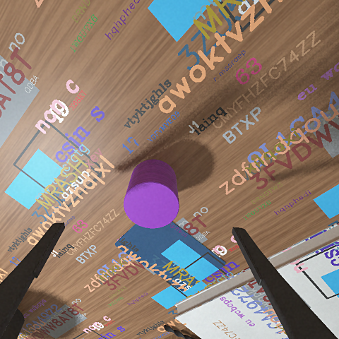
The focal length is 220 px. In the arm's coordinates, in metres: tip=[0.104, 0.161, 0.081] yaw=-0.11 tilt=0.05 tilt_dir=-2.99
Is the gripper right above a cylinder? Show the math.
Cylinder: pixel (152, 195)
Where the gripper would land: (148, 219)
Offset right in the image: about 0.002 m
Offset up in the image: about 0.018 m
Image right, in the arm's axes = (cos(yaw), sin(yaw)) = (cos(-0.11), sin(-0.11)) = (0.994, -0.110)
Image up, in the arm's axes = (-sin(yaw), cos(yaw)) = (0.110, 0.994)
Move = offset right * image right + offset up * image up = 0.002 * (0.994, -0.110) + 0.018 * (0.110, 0.994) = (0.004, 0.018) m
Target = tip + move = (0.104, 0.161) + (0.004, 0.018) = (0.108, 0.179) m
Distance to move = sqrt(0.004^2 + 0.018^2) = 0.018 m
Lined up (within 0.02 m)? 0.018 < 0.02, so yes
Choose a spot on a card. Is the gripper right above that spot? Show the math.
Card: pixel (170, 254)
Where the gripper would land: (148, 219)
Offset right in the image: about 0.019 m
Offset up in the image: about -0.062 m
Image right, in the arm's axes = (cos(yaw), sin(yaw)) = (cos(-0.11), sin(-0.11)) = (0.994, -0.110)
Image up, in the arm's axes = (-sin(yaw), cos(yaw)) = (0.110, 0.994)
Move = offset right * image right + offset up * image up = 0.019 * (0.994, -0.110) + (-0.062) * (0.110, 0.994) = (0.012, -0.064) m
Target = tip + move = (0.104, 0.161) + (0.012, -0.064) = (0.116, 0.097) m
Distance to move = sqrt(0.012^2 + (-0.064)^2) = 0.065 m
Lined up (within 0.02 m)? 0.065 >= 0.02, so no
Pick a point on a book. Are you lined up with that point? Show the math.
Book: pixel (311, 271)
Where the gripper would land: (148, 219)
Offset right in the image: about 0.127 m
Offset up in the image: about -0.056 m
Image right, in the arm's axes = (cos(yaw), sin(yaw)) = (cos(-0.11), sin(-0.11)) = (0.994, -0.110)
Image up, in the arm's axes = (-sin(yaw), cos(yaw)) = (0.110, 0.994)
Move = offset right * image right + offset up * image up = 0.127 * (0.994, -0.110) + (-0.056) * (0.110, 0.994) = (0.120, -0.070) m
Target = tip + move = (0.104, 0.161) + (0.120, -0.070) = (0.224, 0.091) m
Distance to move = sqrt(0.120^2 + (-0.070)^2) = 0.139 m
Lined up (within 0.02 m)? 0.139 >= 0.02, so no
